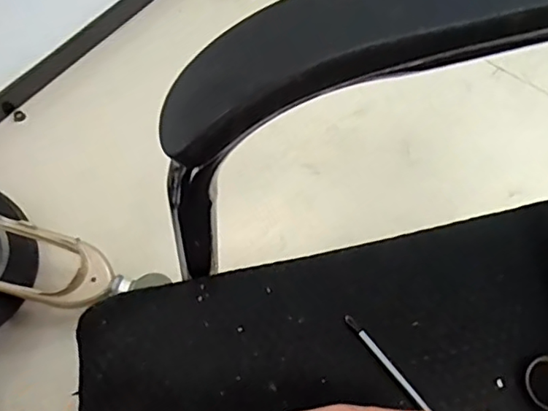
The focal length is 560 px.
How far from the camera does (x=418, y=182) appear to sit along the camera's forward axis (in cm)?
97.0

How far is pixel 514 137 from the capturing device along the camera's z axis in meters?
0.987

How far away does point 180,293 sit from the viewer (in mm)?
389

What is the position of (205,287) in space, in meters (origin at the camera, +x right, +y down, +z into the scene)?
(-0.046, 0.056, 0.389)

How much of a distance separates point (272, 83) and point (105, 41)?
3.258 ft

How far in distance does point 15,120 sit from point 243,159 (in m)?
0.444

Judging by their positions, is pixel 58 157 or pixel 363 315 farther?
pixel 58 157

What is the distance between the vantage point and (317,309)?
373 mm

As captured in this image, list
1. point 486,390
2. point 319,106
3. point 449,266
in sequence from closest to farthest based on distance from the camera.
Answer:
point 486,390 < point 449,266 < point 319,106

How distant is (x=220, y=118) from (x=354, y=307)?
18.4 centimetres

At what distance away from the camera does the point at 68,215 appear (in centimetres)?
94.6

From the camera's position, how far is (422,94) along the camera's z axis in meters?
0.982

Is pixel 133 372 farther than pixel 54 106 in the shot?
No

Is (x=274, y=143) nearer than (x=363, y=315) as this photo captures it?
No

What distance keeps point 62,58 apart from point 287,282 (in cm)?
86.0

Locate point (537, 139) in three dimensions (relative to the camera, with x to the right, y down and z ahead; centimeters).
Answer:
(47.3, -11.8, 98.7)

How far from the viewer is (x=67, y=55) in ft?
3.538

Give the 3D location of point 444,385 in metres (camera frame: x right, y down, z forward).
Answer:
(0.105, 0.112, 0.346)

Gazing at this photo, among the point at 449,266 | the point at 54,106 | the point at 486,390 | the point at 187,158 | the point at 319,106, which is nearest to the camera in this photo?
the point at 187,158

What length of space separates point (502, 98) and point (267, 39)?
0.884 m

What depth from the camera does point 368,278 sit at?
0.383m

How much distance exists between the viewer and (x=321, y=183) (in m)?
0.964

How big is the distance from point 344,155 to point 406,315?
607mm
